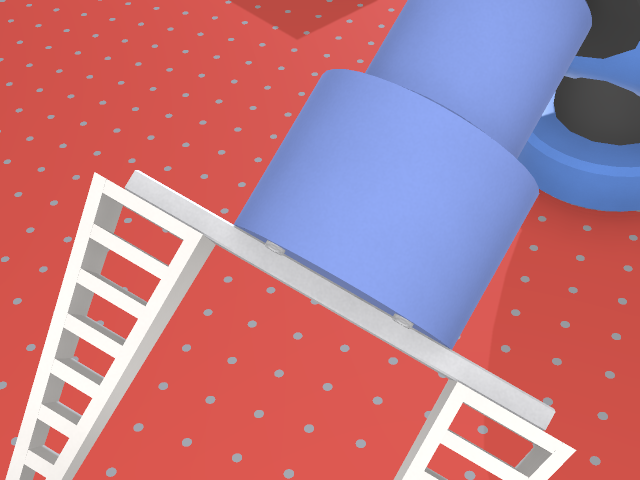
Prompt: How much farther than the spot at (353, 153) is the spot at (379, 458) from the camera?
1: 22.8 cm
2: 82.9 cm
3: 43.5 cm
Response: 1

Prompt: distance from the spot at (353, 153) to the spot at (490, 309)?
1: 31.3 cm
2: 20.5 cm
Response: 1

Prompt: Which of the spot at (124, 385) and the spot at (506, 448) is the camera farther from?
1: the spot at (506, 448)
2: the spot at (124, 385)
Response: 1

Prompt: Which is farther from the spot the photo was taken from, the spot at (490, 309) or the spot at (443, 309)?
1: the spot at (490, 309)
2: the spot at (443, 309)
Response: 1

Prompt: From the camera, how far is the spot at (522, 463)?
1: 6.1 cm
2: 11.8 cm
3: 22.8 cm
Response: 3

Prompt: how far is the spot at (124, 385) from the spot at (506, 448) in real life
1: 15.8 cm
2: 25.5 cm
3: 9.8 cm
Response: 2

Prompt: I'd like to know the distance between the spot at (379, 458) and the spot at (522, 463).
1: 21.0 cm
2: 33.9 cm
3: 13.0 cm
4: 54.7 cm
Response: 1

